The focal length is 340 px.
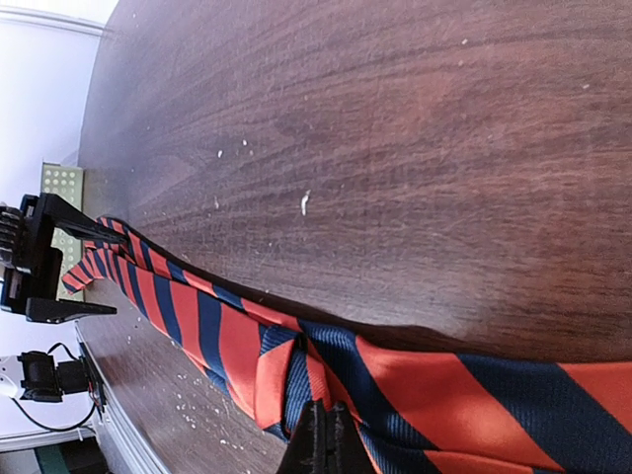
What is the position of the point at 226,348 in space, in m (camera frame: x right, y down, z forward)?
(-0.042, 0.050, 0.139)

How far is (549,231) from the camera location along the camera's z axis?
0.067m

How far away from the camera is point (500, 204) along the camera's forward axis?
7.5cm

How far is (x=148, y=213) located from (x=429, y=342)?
0.220m

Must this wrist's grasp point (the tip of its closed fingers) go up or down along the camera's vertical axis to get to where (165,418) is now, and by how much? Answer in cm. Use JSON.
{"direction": "down", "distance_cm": 9.8}

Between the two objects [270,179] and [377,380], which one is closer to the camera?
[377,380]

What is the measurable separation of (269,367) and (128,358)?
0.899 feet

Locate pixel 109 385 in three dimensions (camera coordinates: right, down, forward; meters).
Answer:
(-0.312, 0.222, 0.391)

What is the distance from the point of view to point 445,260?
0.280 ft

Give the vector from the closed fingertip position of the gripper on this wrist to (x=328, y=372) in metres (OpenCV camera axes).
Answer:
(0.001, -0.009, 0.013)

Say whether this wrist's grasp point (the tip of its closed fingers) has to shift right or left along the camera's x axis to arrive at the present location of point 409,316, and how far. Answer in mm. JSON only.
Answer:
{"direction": "right", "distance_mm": 24}

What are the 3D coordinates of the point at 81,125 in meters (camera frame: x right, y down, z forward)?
(-0.547, -0.249, 0.602)

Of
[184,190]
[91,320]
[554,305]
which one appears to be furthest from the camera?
[91,320]

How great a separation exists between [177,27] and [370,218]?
0.792 feet

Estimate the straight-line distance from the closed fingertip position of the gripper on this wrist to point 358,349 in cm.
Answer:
2.3

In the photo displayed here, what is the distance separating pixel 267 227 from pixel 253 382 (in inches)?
2.47

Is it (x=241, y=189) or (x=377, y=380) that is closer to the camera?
(x=377, y=380)

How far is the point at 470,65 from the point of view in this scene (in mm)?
78

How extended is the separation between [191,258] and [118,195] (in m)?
0.186

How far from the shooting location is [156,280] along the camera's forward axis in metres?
0.198

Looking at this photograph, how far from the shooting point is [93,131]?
45.4cm

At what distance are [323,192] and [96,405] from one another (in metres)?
0.617

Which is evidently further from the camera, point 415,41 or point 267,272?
point 267,272

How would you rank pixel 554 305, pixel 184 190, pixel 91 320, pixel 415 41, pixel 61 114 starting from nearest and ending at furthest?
pixel 554 305
pixel 415 41
pixel 184 190
pixel 91 320
pixel 61 114

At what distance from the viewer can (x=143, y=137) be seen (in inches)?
9.75

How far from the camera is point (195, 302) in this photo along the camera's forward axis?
16.3 cm

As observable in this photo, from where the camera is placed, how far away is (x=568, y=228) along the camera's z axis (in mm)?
64
